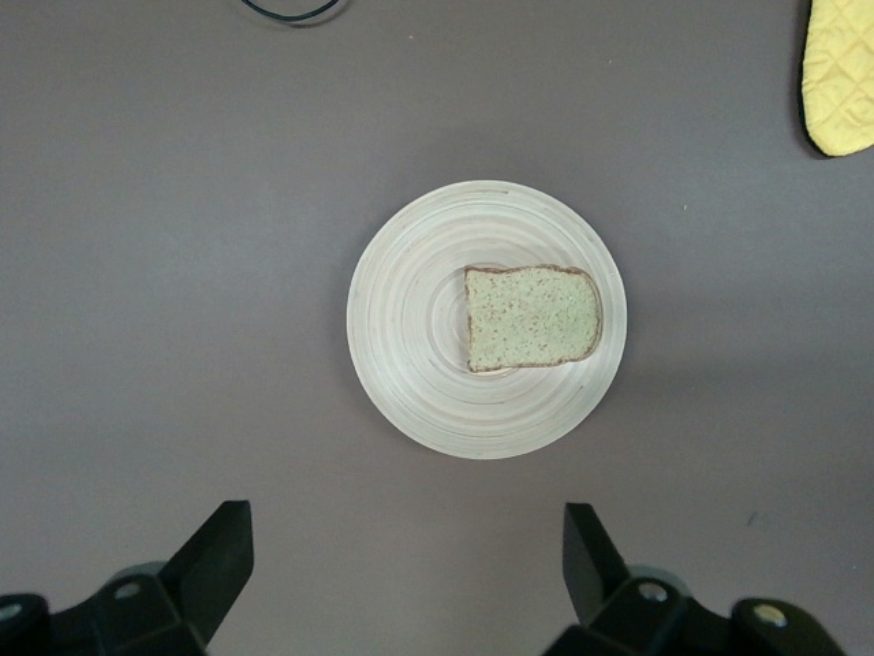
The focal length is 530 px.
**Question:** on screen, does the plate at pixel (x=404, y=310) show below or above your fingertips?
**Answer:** above

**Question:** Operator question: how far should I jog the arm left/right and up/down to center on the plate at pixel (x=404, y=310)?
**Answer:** left by 3.2 cm and up by 5.0 cm

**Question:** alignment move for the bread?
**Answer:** right by 11.0 cm and up by 4.6 cm

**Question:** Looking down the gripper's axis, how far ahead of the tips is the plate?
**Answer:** approx. 44.1 cm

